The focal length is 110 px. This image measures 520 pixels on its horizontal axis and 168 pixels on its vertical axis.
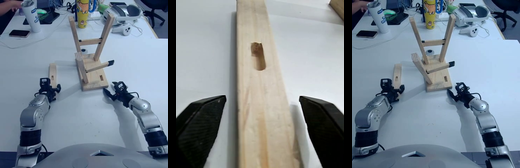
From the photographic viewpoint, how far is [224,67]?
110 mm

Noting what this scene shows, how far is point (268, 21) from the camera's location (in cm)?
12.3

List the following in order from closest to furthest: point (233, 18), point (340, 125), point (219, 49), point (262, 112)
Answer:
point (340, 125) < point (262, 112) < point (219, 49) < point (233, 18)

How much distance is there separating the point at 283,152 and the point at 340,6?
0.840 feet

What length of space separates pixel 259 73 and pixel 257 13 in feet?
0.275

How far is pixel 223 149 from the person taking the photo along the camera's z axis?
0.074 meters

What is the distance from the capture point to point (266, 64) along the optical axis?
93 mm

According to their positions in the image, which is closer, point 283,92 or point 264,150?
point 264,150

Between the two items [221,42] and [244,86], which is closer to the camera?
[244,86]

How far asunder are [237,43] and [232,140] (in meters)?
0.085

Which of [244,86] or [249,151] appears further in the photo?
[244,86]

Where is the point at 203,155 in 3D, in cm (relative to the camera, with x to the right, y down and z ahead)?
(-3.5, 4.4, 6.3)

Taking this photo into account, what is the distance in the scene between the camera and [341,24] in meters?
0.182

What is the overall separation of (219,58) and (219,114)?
0.201 ft

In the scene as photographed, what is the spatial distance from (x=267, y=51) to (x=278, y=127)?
0.067 meters

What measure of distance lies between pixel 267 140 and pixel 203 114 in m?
0.043

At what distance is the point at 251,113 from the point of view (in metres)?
0.071

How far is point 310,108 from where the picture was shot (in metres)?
0.073

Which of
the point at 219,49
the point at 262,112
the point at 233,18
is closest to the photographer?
the point at 262,112

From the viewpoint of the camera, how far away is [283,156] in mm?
60

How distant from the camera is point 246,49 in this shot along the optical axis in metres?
0.100

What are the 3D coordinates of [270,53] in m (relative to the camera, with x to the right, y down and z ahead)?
(0.010, -0.028, 0.100)

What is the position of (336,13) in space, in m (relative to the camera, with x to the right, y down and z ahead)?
(0.140, -0.127, 0.199)
